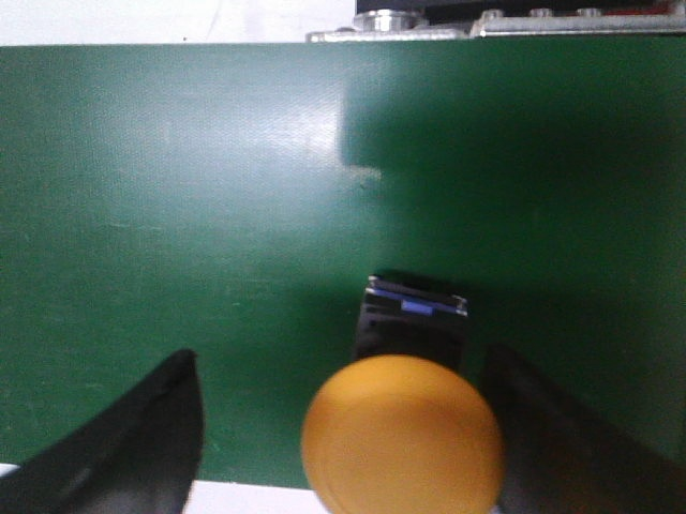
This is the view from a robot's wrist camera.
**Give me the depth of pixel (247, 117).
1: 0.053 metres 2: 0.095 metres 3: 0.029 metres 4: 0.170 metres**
4

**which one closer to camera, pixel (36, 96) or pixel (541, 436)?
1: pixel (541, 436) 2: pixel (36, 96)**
1

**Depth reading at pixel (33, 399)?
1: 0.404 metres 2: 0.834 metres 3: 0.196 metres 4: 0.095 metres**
3

